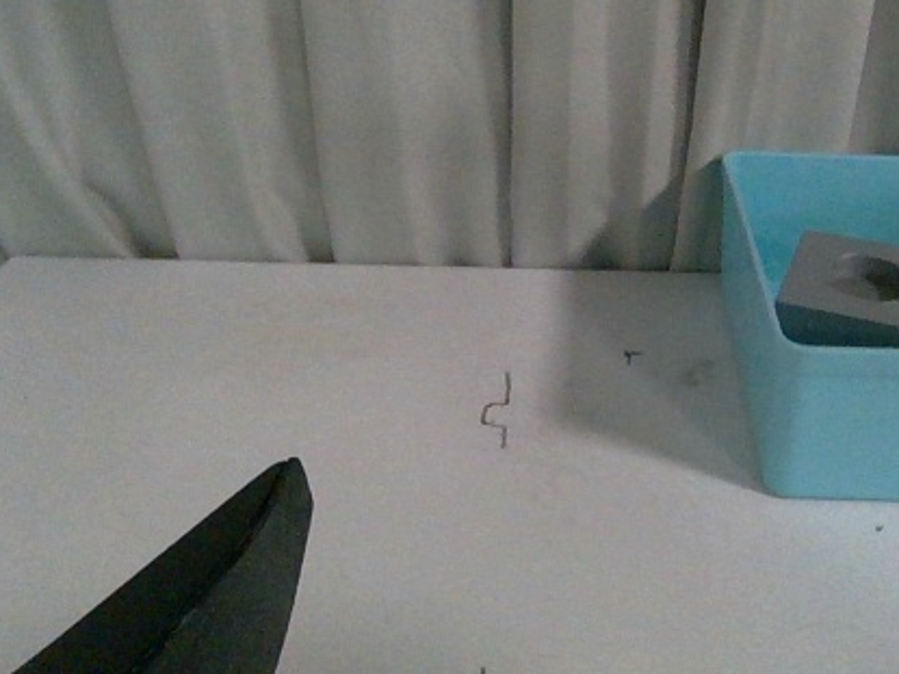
1. Looking at the image, how far left or right of the fingertips is the round-recess cube at (867, 291)?
Should be 6.5 inches to the right.
2. Is the blue box at (891, 430) positioned less than 28 inches from the arm's fingertips? Answer yes or no.
yes
3. How much farther forward along the tool axis is the round-recess cube at (867, 291) than the fingertips?
Looks like 13.7 inches.
